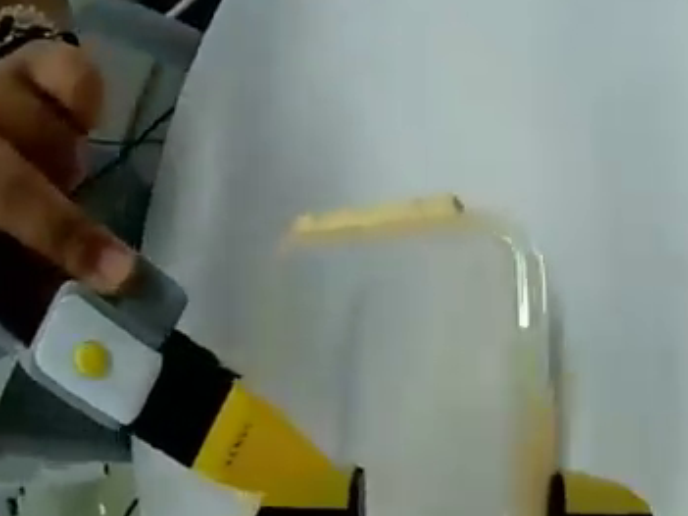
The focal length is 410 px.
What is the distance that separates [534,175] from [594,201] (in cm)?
3.2

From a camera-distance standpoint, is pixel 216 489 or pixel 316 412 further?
pixel 216 489

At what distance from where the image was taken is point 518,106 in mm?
196

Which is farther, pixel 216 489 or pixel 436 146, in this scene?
pixel 216 489

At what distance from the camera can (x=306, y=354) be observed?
0.226 metres

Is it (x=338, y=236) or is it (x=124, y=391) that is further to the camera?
(x=338, y=236)

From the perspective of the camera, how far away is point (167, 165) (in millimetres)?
354

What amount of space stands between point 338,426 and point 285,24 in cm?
31.9

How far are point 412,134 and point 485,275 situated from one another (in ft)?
0.303

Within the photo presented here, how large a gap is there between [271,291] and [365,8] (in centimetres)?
21.8

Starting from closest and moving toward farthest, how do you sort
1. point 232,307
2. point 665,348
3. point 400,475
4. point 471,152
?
point 665,348 → point 400,475 → point 471,152 → point 232,307

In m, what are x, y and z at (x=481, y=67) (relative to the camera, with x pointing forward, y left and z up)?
(0.214, -0.073, 0.112)

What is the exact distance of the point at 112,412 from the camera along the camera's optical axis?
0.093 m

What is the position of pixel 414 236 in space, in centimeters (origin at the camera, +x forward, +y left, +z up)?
(20.8, -3.5, 1.1)

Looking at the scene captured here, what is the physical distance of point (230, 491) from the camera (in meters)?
0.237

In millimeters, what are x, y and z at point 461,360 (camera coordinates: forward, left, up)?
(180, -53, -47)

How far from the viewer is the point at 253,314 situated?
253mm

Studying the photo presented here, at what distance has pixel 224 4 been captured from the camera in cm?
40.6

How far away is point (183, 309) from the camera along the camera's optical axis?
12.5cm

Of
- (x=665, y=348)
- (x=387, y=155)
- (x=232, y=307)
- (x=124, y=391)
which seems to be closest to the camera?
(x=124, y=391)

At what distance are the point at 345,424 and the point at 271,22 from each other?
33.7 cm

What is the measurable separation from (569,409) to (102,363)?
6.78 inches

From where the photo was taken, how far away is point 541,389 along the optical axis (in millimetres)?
157
